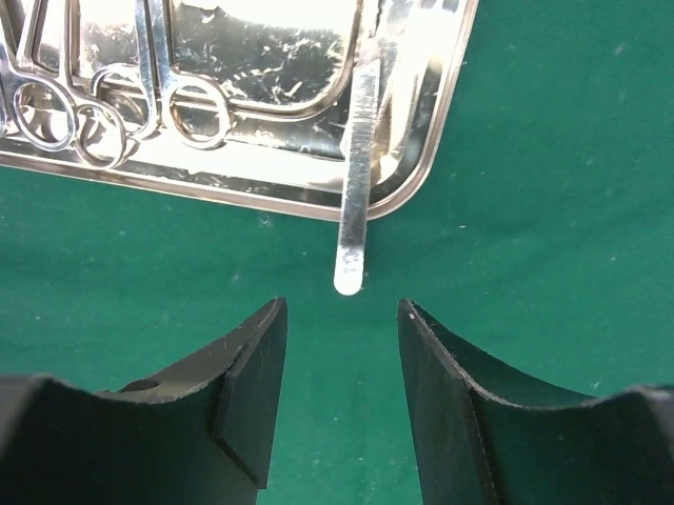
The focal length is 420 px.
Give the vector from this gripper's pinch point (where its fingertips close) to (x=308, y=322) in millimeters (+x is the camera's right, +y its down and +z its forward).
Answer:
(-18, 15, 67)

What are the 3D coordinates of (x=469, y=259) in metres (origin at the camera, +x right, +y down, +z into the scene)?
(0.058, 0.000, 0.193)

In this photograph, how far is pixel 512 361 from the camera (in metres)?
0.22

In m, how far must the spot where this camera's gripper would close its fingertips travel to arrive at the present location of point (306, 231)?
0.05

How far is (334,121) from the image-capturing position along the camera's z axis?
165mm

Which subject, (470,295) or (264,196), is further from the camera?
(470,295)

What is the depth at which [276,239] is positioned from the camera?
0.19m

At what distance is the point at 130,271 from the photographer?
20.7 centimetres

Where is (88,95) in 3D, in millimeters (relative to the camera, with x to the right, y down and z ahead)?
(-102, -66, 163)

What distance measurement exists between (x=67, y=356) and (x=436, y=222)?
8.73 inches

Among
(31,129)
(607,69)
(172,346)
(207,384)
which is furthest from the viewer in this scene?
(172,346)

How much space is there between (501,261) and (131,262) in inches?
7.05

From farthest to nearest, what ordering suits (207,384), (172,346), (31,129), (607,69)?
(172,346) → (31,129) → (607,69) → (207,384)

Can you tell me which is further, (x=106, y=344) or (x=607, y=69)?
(x=106, y=344)

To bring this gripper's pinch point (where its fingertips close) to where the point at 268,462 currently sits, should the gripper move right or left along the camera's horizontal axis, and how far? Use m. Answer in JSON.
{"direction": "left", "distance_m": 0.020}

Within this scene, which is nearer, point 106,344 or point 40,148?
point 40,148

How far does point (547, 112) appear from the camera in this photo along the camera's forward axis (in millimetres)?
158

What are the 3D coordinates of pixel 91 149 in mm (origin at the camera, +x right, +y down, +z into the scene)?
(-108, -47, 174)

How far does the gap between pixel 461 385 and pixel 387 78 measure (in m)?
0.12

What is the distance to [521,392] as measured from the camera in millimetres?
67

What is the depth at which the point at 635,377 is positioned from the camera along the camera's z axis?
22.2 cm

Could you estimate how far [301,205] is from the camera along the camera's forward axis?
0.599 ft

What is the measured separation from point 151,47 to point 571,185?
0.575 ft

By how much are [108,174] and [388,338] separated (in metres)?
0.15

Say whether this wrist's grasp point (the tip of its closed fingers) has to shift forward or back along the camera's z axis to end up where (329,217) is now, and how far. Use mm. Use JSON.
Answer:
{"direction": "forward", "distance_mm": 34}

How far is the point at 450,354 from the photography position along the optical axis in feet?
0.30
